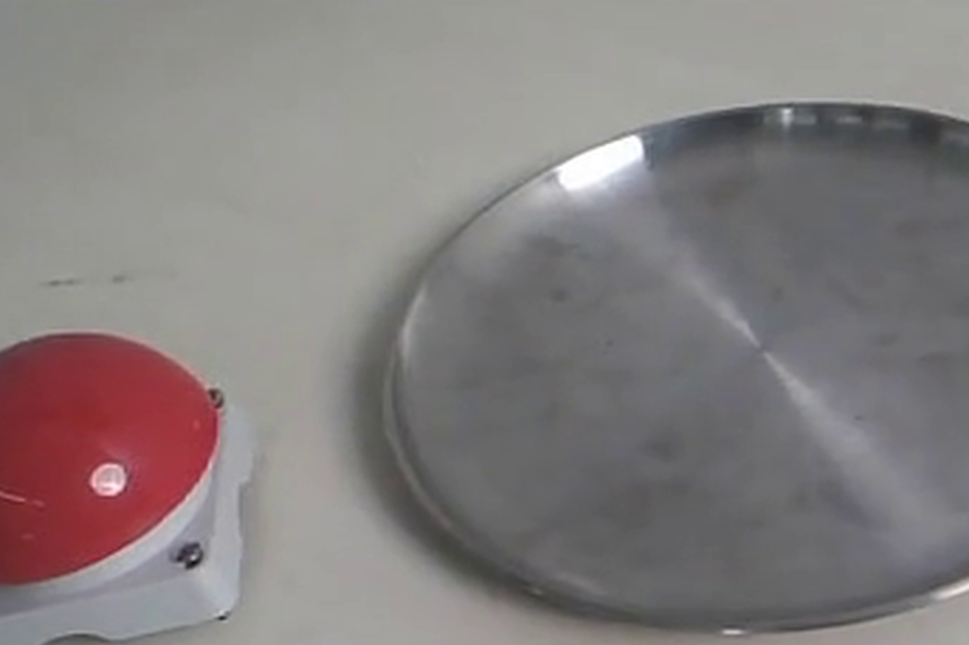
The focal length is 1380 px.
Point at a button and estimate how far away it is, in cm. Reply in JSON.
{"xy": [66, 454], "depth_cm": 37.5}
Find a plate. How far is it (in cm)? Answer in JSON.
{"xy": [787, 353], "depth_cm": 45.8}
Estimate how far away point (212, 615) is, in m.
0.404
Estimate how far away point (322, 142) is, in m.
0.608
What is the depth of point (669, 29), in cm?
62.9
